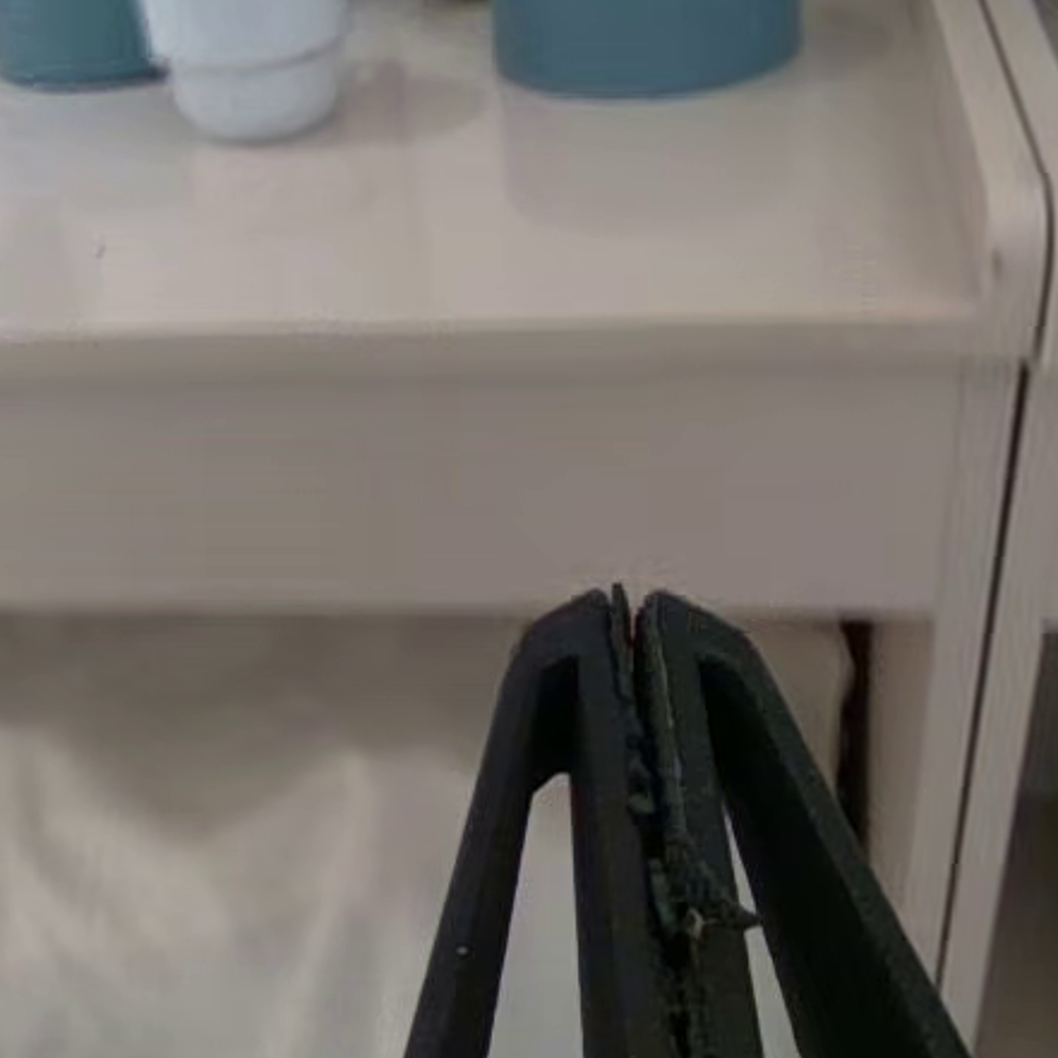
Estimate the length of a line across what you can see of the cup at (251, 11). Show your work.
Actual span ≈ 7.2 cm
Endpoints: (141, 20), (349, 4)
Apparent span = √((349 − 141)² + (20 − 4)²) = 209 px
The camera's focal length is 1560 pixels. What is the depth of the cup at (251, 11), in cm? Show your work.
Depth = focal length × actual span / apparent span = 1560 × 7.2 / 209 = 53.7 cm
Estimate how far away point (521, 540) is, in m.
0.476
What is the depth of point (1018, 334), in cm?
40.8
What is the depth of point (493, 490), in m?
0.464
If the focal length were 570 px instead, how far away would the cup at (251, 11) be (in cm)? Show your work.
Depth = focal length × actual span / apparent span = 570 × 7.2 / 209 = 19.6 cm
